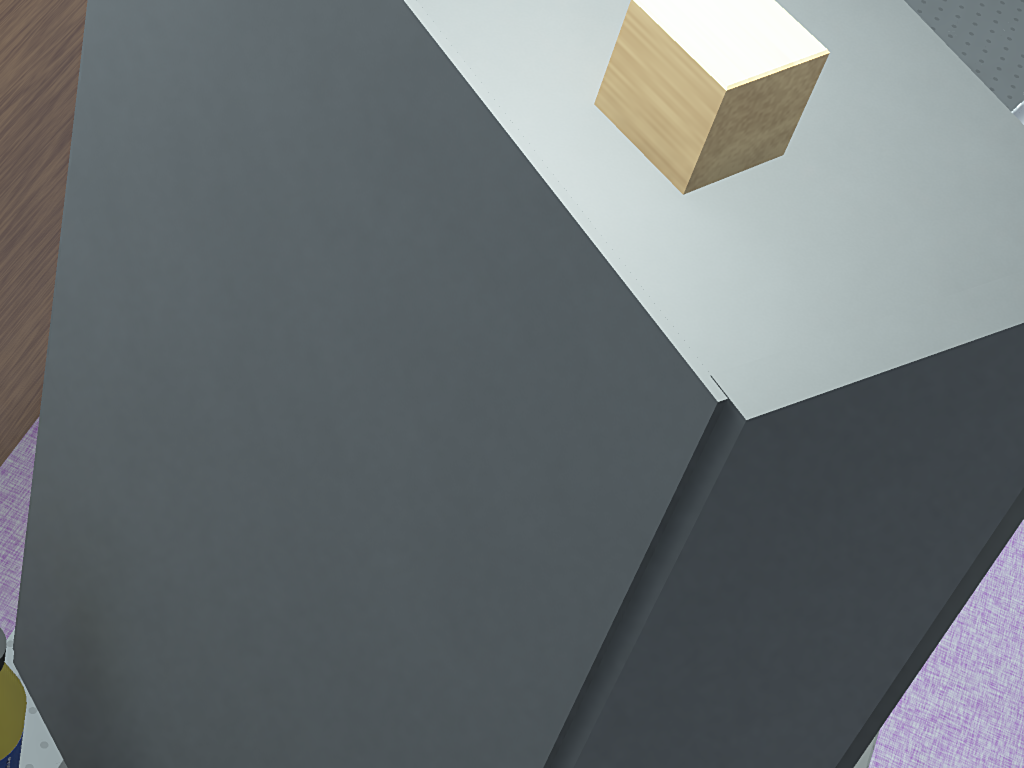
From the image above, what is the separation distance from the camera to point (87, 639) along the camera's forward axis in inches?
42.78

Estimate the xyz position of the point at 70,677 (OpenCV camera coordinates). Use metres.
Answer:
(-0.237, 0.158, 1.129)

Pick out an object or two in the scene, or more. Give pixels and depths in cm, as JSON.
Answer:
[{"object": "block", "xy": [709, 85], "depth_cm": 59.7}]

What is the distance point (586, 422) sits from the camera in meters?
0.63

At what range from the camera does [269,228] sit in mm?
776

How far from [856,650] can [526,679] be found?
0.453 ft

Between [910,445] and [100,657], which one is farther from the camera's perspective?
[100,657]

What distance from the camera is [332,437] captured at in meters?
0.78

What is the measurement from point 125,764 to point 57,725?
0.10 metres

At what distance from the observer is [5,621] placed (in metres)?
2.08

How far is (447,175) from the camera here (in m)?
0.66

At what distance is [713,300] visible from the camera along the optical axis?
59.6cm

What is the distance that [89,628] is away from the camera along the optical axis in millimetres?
1079

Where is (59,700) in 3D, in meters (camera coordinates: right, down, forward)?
(-0.249, 0.174, 1.157)

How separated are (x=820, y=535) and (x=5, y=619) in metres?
1.56

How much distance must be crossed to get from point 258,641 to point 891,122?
372 millimetres

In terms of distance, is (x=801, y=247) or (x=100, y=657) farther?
(x=100, y=657)

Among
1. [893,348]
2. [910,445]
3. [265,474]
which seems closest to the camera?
[893,348]
